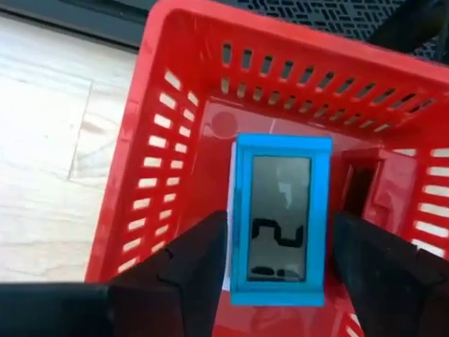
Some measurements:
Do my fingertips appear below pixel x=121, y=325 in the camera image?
No.
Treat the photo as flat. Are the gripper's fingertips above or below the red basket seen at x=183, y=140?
Below.
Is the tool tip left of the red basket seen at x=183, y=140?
No.
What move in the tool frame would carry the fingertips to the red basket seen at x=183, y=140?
Left: 3.9 cm, up: 2.2 cm, forward: 3.0 cm.
